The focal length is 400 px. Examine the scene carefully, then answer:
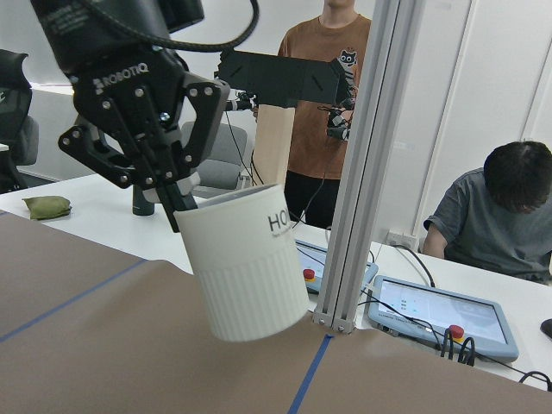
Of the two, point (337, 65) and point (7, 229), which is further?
point (337, 65)

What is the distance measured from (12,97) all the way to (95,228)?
1671 mm

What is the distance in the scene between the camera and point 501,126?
86.21 inches

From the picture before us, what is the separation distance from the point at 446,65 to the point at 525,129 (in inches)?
21.55

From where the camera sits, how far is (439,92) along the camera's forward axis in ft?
7.376

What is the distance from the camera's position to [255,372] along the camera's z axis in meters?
0.545

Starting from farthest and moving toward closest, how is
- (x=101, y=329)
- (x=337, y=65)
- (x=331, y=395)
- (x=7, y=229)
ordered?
(x=337, y=65) → (x=7, y=229) → (x=101, y=329) → (x=331, y=395)

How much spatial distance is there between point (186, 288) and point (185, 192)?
19.11 inches

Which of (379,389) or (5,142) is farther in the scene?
(5,142)

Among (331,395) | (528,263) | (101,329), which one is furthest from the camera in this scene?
(528,263)

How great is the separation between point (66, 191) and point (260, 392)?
1.188 meters

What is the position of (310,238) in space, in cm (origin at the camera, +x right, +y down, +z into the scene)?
(10.6, 10.5, 127.7)

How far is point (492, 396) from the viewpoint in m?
0.557

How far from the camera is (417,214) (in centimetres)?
246.6

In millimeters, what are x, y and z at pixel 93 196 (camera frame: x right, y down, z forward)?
(-647, -33, 1406)

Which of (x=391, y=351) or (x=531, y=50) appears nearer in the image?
(x=391, y=351)

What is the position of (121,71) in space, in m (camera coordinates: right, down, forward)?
(-0.105, -0.091, 0.268)

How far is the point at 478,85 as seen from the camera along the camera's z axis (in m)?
2.176

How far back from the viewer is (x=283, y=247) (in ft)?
0.891

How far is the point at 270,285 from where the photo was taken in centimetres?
26.6

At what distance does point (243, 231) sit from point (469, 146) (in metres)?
2.330

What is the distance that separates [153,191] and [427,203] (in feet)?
7.787

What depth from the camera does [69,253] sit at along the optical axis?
0.794 m
